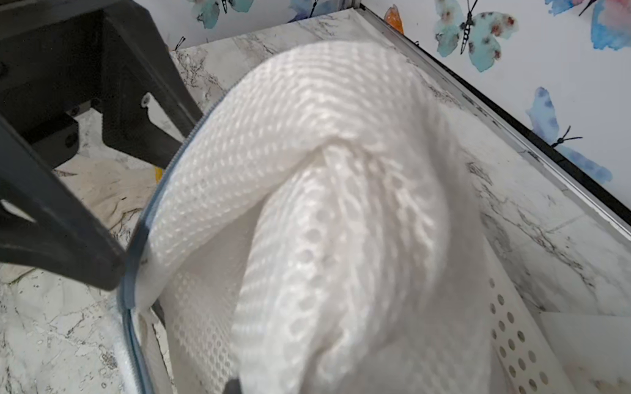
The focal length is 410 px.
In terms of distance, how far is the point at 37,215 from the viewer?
0.330 ft

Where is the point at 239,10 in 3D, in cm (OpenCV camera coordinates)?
(-14.5, -33.1, 74.5)

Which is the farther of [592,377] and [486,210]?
[486,210]

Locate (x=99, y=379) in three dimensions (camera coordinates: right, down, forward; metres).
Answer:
(-0.196, 0.153, 0.353)

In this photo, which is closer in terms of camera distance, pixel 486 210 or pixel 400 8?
pixel 486 210

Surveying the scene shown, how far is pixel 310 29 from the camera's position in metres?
0.740

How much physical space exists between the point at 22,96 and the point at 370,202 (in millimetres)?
124

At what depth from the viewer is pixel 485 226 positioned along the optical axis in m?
0.511

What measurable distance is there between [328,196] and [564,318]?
43.8 cm

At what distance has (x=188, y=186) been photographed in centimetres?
9.5

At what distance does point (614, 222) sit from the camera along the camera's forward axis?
21.34 inches

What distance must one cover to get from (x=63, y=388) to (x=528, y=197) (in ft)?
1.778

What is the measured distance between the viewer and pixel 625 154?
0.550 meters

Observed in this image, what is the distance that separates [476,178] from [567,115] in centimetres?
15.2

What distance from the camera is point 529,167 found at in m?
0.578

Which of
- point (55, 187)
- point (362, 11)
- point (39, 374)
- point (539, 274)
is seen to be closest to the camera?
point (55, 187)

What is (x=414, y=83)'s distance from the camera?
9.0cm

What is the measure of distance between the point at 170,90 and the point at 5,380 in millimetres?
355

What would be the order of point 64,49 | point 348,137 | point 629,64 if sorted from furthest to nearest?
point 629,64 > point 64,49 > point 348,137

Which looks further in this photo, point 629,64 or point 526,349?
point 629,64

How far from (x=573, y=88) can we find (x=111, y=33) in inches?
23.29

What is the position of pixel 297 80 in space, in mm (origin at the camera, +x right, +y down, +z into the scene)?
(-4, -22, 80)

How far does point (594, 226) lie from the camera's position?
1.753 ft
